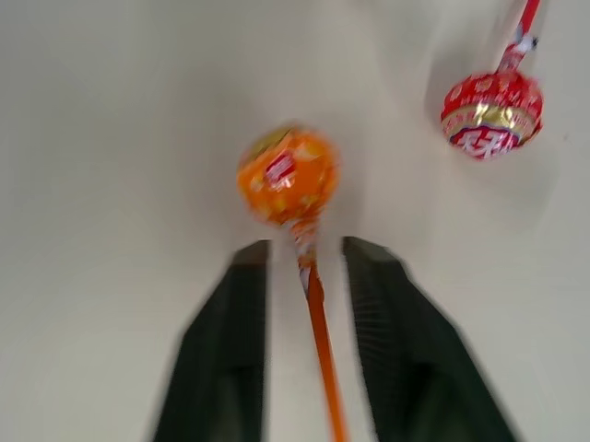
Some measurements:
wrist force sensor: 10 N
(1) Depth of pixel column 522, row 102 from the viewer in millimetres? Digits only.
Solution: 105
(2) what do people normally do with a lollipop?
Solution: it's a sweet you lick or suck on while holding the stick.
(3) What's the depth of the orange lollipop @ column 288, row 175 in this frame in millimetres? Digits only.
Solution: 93
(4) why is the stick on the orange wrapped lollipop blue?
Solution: it isn't blue, it's orange
(5) Say the depth of the red lollipop @ column 491, row 112. (in millimetres) Digits only.
Solution: 106
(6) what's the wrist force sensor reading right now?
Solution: the wrist force sensor reads 10 N.
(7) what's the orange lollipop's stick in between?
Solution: the two dark gripper fingers
(8) Calculate the distance from the orange lollipop @ column 288, row 175 to the red lollipop @ column 491, row 112. (in millimetres) Digits only.
Solution: 65
